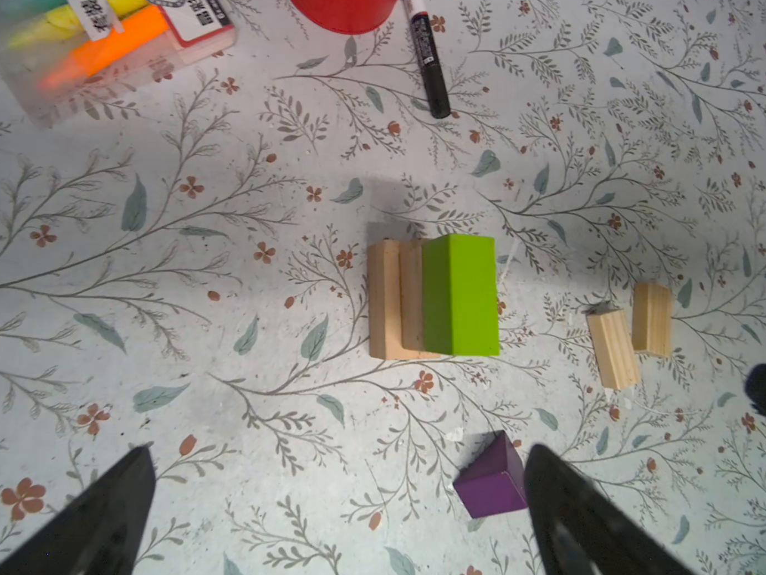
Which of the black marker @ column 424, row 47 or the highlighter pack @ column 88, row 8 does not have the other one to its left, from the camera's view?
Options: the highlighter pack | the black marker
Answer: the highlighter pack
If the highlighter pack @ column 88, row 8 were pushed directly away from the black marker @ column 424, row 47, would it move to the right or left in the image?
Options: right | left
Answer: left
